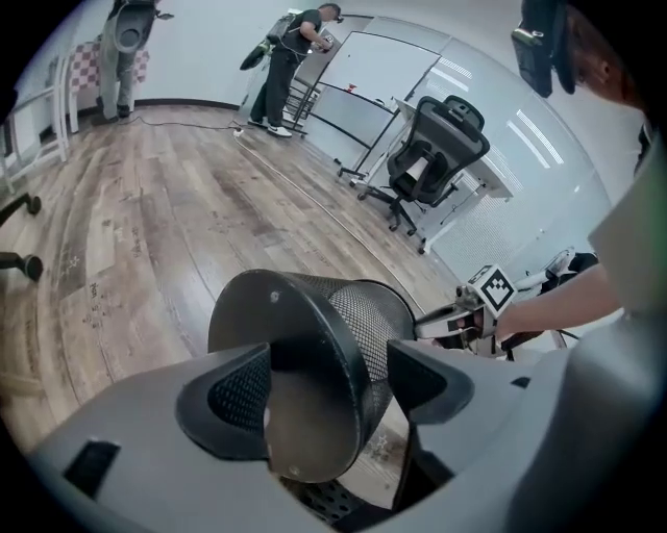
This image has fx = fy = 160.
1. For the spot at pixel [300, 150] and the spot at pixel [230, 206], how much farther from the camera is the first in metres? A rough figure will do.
1.0 m
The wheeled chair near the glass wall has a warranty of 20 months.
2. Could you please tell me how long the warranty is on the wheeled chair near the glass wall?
20 months.
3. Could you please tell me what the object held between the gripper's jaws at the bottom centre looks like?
It is a dark, round mesh container, like a wire pen holder or small bin.
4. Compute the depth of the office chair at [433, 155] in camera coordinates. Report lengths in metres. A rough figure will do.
0.8 m
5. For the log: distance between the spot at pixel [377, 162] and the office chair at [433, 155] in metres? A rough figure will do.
0.7 m
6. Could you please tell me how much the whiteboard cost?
I'm sorry, but the photo can't show how much the whiteboard cost.
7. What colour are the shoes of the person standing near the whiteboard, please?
Mostly white.
